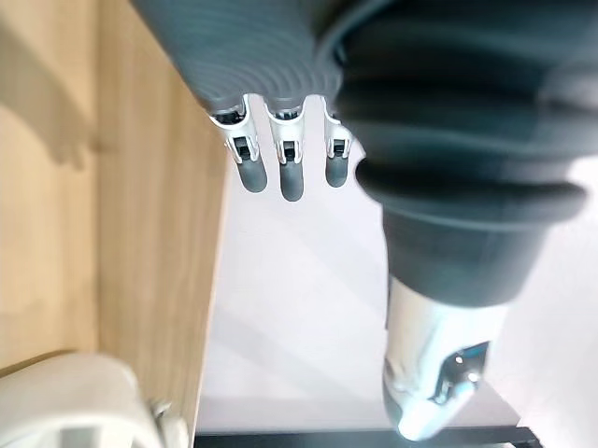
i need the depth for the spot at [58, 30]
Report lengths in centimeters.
10 cm.
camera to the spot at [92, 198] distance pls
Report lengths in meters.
The camera is 0.14 m from the spot at [92, 198].
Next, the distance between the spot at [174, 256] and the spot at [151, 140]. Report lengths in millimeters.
~53 mm
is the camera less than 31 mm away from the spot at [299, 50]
Nope.
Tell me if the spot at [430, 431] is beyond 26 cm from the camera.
Nope.
